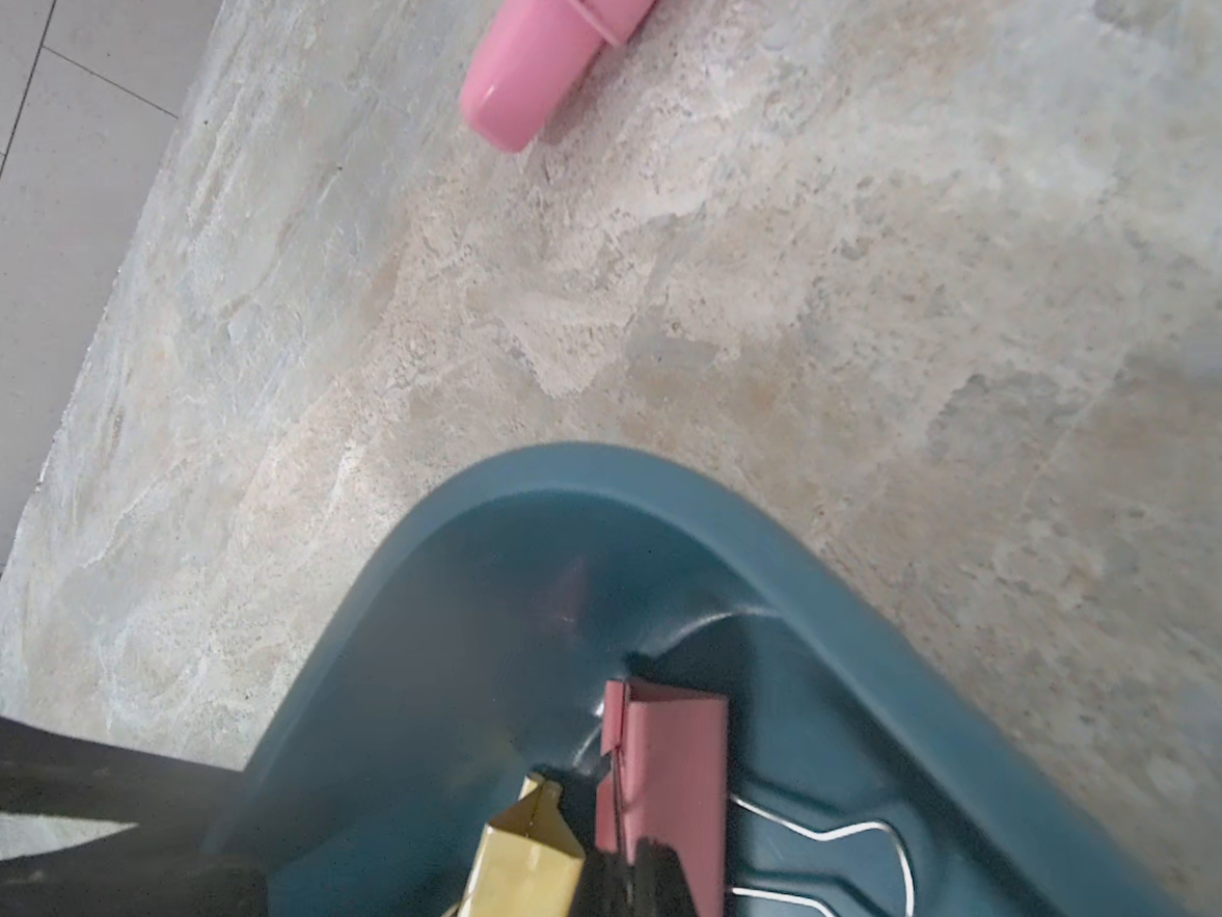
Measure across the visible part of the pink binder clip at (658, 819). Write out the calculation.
True size ≈ 2.3 cm
Endpoints: (596, 819), (725, 821)
Size in the image = √((725 - 596)² + (821 - 819)²) = 129 px
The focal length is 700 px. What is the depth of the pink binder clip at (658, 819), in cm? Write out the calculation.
Depth = focal length × true size / size in the image = 700 × 2.3 / 129 = 12.5 cm
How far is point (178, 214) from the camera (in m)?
0.35
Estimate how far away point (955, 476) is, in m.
0.12
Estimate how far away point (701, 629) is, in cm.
13.6
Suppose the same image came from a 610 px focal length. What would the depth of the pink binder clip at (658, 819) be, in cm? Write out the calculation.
Depth = focal length × true size / size in the image = 610 × 2.3 / 129 = 10.9 cm
